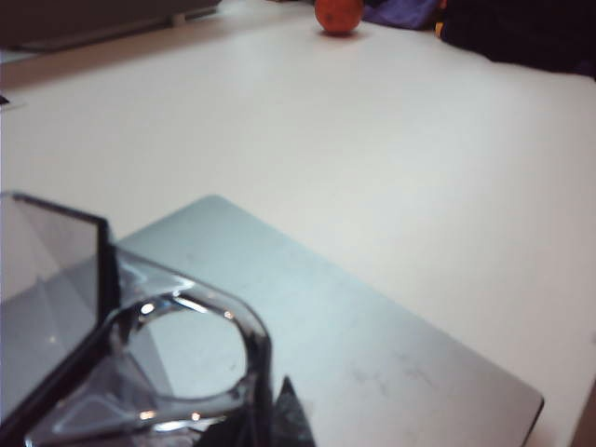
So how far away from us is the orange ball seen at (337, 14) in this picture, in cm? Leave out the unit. 66.0
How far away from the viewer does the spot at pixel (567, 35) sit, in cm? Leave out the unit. 55.0
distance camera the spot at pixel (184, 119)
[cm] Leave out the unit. 43.6
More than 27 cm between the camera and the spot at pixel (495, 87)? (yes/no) yes
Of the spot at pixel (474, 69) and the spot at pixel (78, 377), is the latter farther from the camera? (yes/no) no
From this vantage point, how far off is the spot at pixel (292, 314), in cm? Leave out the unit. 21.2
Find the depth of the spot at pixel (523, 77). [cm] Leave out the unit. 56.2
